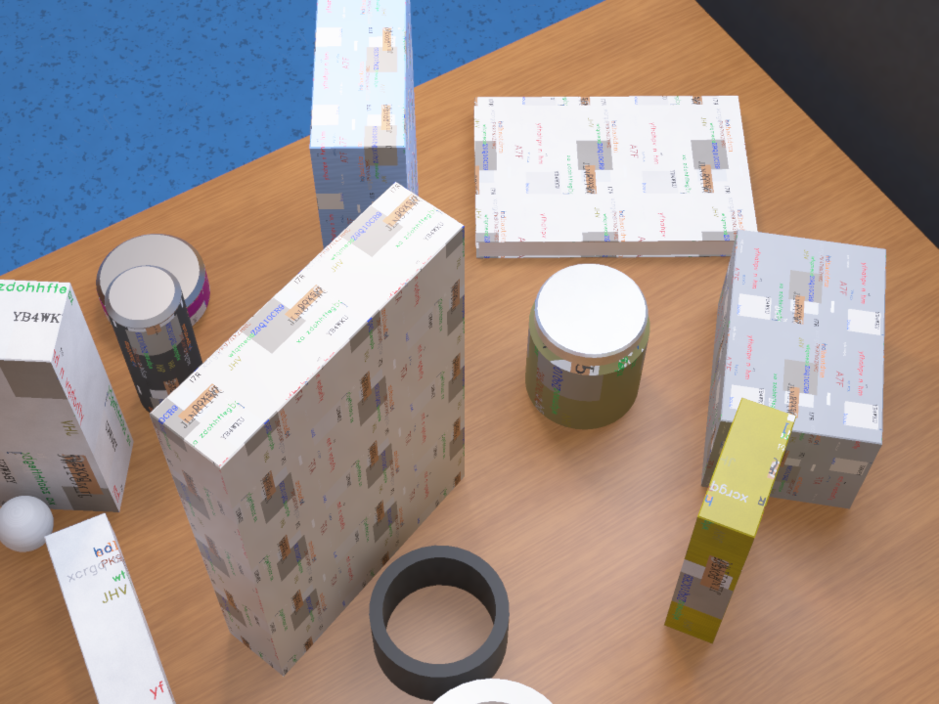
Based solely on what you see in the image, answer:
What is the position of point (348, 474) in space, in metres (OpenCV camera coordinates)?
(-0.074, 0.075, 0.884)

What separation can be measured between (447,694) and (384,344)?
0.846ft

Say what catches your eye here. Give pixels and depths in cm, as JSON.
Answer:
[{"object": "jar", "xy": [586, 346], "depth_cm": 101.5}, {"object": "box", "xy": [326, 426], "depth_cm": 81.6}]

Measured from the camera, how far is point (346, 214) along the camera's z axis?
2.994 feet

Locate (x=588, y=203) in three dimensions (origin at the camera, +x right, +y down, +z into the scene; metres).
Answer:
(0.097, -0.121, 1.186)

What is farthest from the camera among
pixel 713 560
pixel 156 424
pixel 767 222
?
pixel 767 222

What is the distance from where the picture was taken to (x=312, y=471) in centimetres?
83.6

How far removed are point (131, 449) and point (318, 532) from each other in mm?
251

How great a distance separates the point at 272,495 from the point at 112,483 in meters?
0.274

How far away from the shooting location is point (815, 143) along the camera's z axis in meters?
1.251

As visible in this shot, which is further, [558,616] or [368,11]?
[558,616]

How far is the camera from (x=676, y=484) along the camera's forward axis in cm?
107.5

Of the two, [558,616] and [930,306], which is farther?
[930,306]

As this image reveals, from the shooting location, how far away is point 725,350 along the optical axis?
3.389 ft

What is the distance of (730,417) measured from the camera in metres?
0.991

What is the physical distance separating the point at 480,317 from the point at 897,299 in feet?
1.097

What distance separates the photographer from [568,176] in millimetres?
1201

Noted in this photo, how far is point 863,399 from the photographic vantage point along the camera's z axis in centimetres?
99.8
